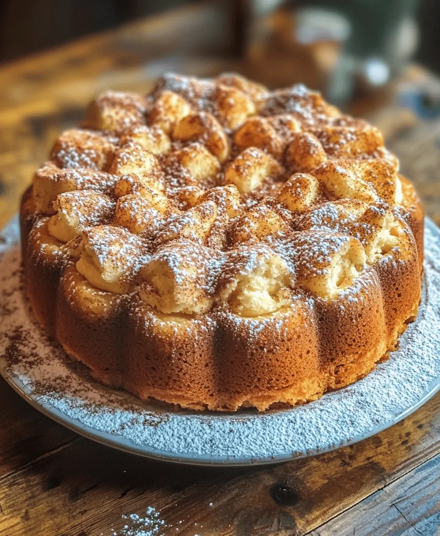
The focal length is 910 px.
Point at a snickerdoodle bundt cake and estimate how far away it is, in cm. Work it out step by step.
Location: (223, 243)
Endpoints: (21, 227), (421, 261)
Size in pixels = √((421 − 21)² + (261 − 227)²) = 401 px
Actual size ≈ 24.0 cm
Distance from the camera = focal length × actual size ÷ size in pixels = 910 × 24.0 ÷ 401 = 54.5 cm
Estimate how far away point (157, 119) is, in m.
0.642
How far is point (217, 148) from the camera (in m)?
0.613
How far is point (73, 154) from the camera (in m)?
0.603
